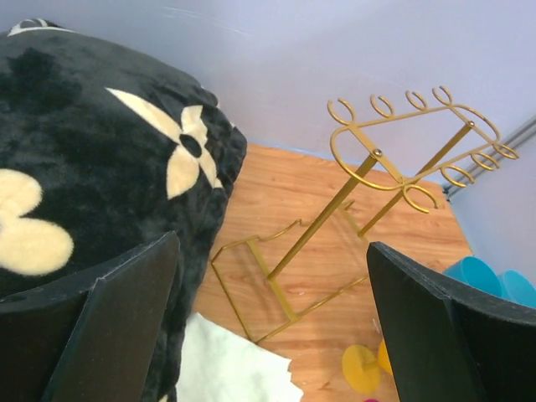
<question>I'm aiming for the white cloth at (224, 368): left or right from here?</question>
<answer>Left</answer>
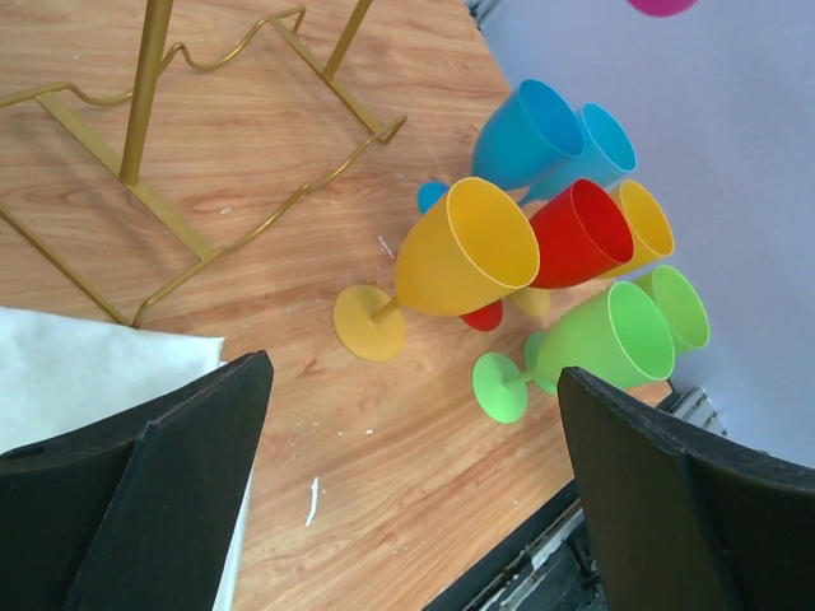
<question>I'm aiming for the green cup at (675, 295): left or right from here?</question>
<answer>Right</answer>
